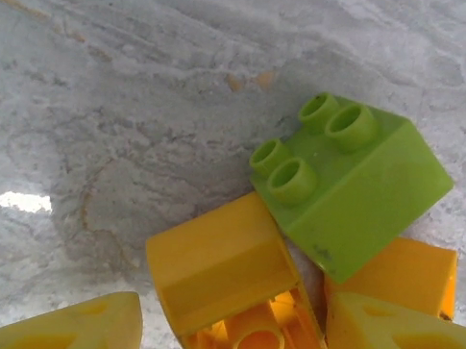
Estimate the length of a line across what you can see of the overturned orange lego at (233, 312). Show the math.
Actual size ≈ 3.1 cm
Opposite edges: (177, 338), (302, 282)
Size in pixels = √((302 − 177)² + (338 − 282)²) = 137 px
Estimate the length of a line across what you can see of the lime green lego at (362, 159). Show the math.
Actual size ≈ 3.1 cm
Opposite edges: (281, 229), (409, 120)
Size in pixels = √((409 − 281)² + (229 − 120)²) = 168 px
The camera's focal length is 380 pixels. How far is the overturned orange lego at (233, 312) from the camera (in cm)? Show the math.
Depth = focal length × actual size ÷ size in pixels = 380 × 3.1 ÷ 137 = 8.6 cm
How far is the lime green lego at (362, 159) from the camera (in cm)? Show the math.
Depth = focal length × actual size ÷ size in pixels = 380 × 3.1 ÷ 168 = 7.0 cm
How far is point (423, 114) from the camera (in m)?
0.10
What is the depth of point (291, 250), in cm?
10.7
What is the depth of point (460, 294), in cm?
13.0
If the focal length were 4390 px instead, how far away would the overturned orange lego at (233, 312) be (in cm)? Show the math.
Depth = focal length × actual size ÷ size in pixels = 4390 × 3.1 ÷ 137 = 99.3 cm
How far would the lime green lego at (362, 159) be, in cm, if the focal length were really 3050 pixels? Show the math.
Depth = focal length × actual size ÷ size in pixels = 3050 × 3.1 ÷ 168 = 56.3 cm
